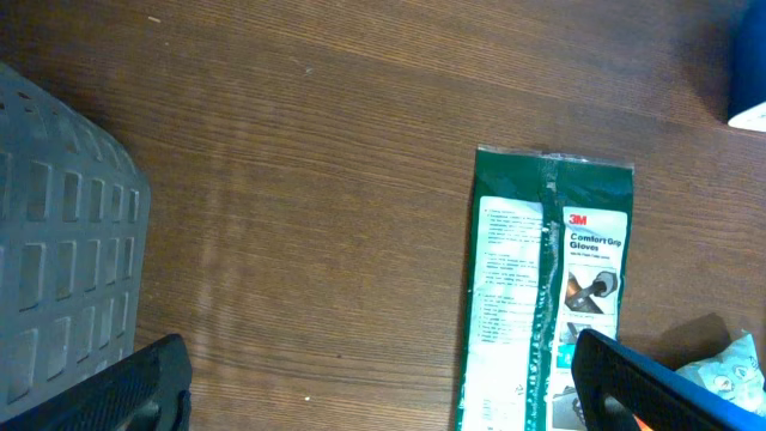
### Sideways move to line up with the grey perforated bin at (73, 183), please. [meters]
0.161 meters left, roughly.

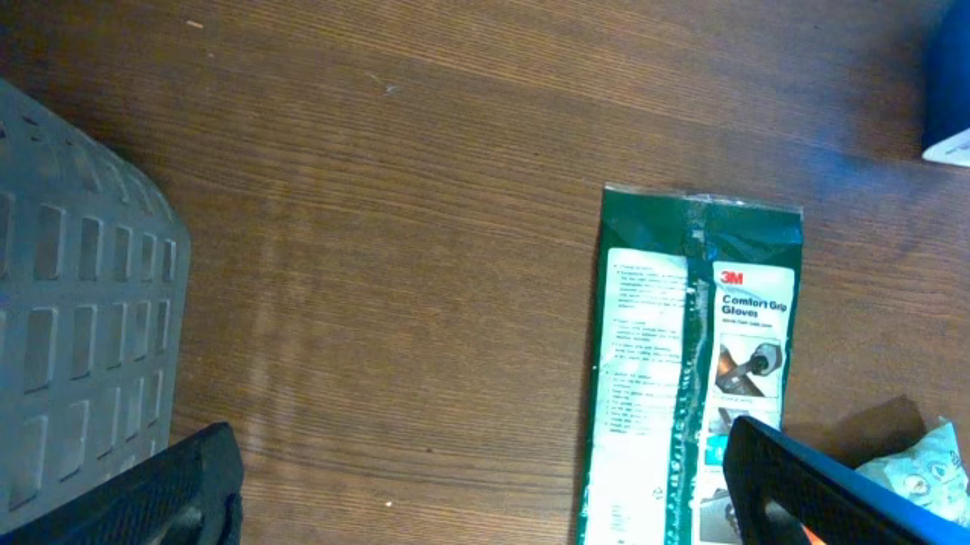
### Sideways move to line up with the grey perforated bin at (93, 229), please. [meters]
0.161 meters left, roughly.

